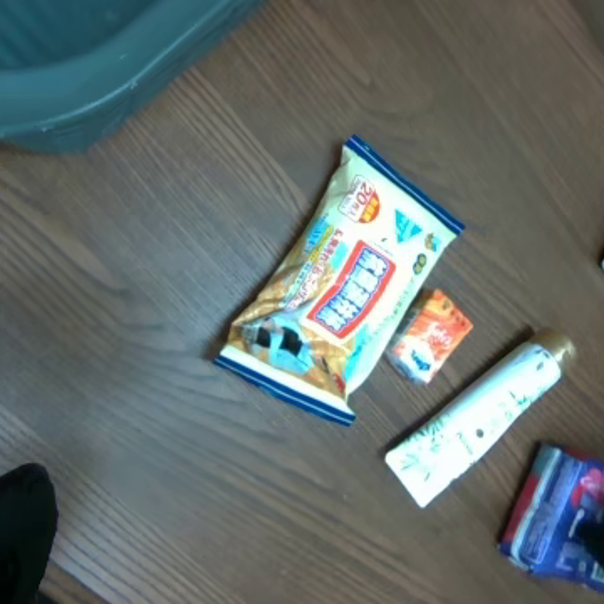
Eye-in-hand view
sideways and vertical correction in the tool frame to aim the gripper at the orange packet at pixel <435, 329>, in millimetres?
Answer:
Move the gripper 94 mm to the right and 168 mm down.
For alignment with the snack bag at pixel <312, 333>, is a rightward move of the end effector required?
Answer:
No
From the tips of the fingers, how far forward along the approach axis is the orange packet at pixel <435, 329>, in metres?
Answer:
It's 0.365 m.
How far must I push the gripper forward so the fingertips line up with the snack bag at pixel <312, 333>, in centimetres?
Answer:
About 33.4 cm.
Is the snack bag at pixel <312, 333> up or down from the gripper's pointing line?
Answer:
To aim directly at the snack bag at pixel <312, 333>, the end effector must shift, in its own frame, down.
